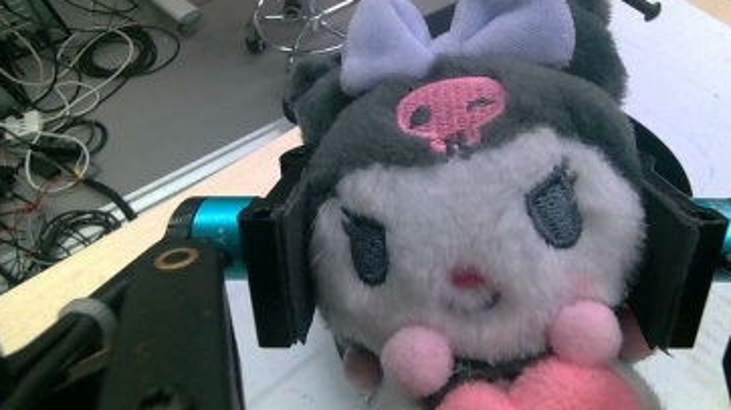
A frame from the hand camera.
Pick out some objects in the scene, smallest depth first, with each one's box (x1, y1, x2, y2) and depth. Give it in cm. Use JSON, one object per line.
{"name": "black cable", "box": [28, 210, 121, 273], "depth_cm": 93.7}
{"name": "black cable", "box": [83, 178, 137, 220], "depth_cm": 98.9}
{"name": "black cable", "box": [53, 117, 109, 156], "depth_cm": 110.9}
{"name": "black cable", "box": [75, 26, 158, 79], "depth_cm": 126.1}

